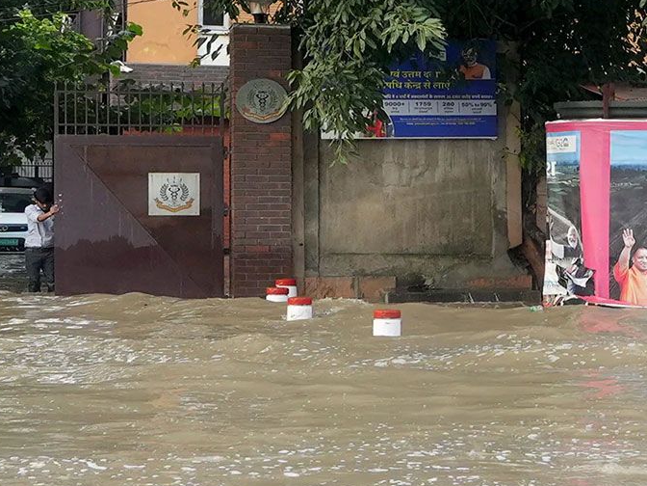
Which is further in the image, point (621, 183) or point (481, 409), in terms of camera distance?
point (621, 183)

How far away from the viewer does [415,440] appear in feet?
24.6

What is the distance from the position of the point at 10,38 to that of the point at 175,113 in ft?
17.7

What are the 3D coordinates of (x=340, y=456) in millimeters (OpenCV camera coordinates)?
(87, 1096, 7105)

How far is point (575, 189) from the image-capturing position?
12968 millimetres

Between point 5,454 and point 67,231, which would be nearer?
point 5,454

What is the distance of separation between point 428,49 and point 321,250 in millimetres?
2505

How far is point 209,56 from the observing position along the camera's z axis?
26.6m

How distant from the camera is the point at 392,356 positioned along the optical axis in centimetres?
1047

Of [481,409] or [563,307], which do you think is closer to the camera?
[481,409]

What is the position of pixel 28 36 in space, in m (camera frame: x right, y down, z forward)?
(-4.39, -3.07, 20.49)

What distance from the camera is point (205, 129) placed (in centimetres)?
1545

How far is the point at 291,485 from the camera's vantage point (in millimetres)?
6508

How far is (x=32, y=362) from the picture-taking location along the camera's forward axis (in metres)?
10.4

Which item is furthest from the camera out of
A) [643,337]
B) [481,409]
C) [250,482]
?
[643,337]

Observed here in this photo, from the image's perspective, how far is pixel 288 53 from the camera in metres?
14.7

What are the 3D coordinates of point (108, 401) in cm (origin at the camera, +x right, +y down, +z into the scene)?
(-136, 100, 874)

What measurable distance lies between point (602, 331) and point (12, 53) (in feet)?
35.4

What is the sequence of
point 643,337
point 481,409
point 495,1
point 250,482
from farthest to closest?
point 495,1 > point 643,337 > point 481,409 > point 250,482

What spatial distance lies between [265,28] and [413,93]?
174cm

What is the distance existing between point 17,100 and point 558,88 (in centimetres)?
828

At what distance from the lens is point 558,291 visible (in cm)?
1310

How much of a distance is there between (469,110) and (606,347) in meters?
5.06
